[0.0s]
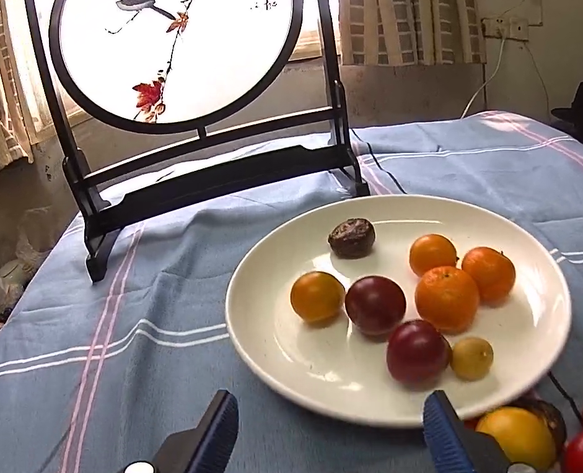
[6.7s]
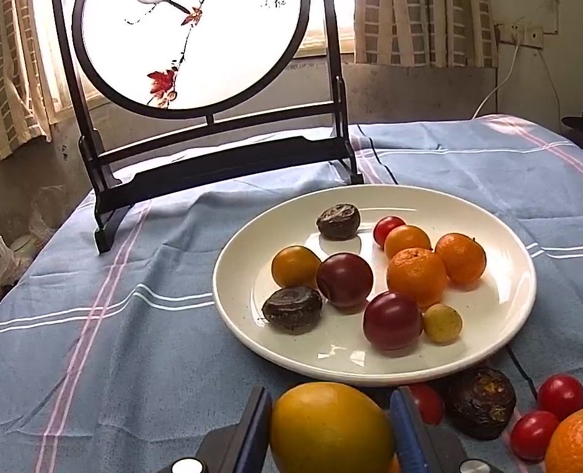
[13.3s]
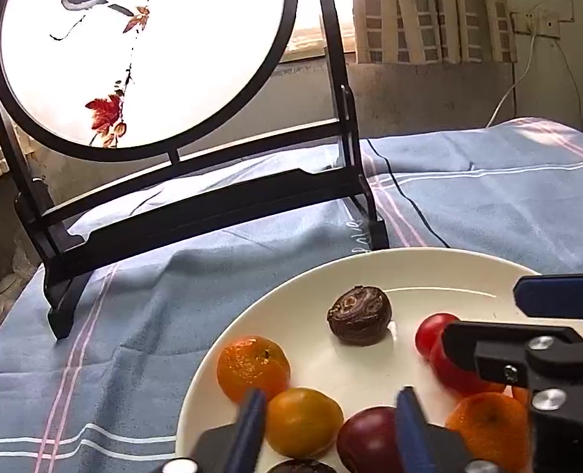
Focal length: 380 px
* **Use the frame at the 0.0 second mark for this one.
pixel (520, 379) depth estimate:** 171mm
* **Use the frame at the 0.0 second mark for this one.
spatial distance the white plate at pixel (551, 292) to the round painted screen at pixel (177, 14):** 466mm
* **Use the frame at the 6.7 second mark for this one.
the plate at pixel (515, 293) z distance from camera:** 246mm
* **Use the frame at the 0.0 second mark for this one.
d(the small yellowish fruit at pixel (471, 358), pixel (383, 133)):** 545mm
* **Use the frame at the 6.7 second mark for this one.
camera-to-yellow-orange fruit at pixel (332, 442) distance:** 92mm
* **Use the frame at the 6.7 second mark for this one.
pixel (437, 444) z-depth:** 78mm
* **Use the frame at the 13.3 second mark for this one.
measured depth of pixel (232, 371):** 199mm
